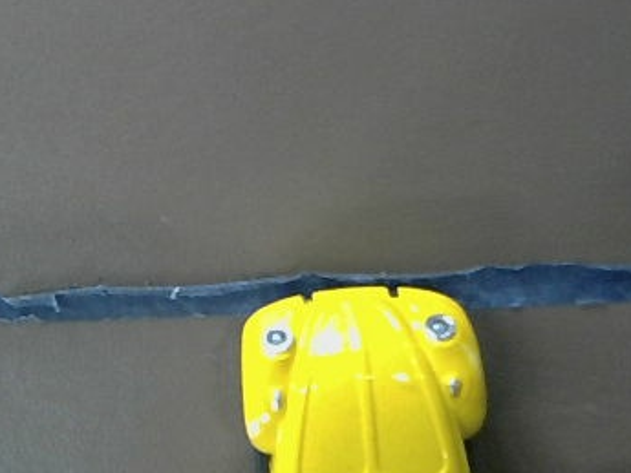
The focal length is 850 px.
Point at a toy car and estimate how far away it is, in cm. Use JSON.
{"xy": [364, 377], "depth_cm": 16.0}
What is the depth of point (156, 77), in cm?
17.4
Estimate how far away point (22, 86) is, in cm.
17.6
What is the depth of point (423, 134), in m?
0.174
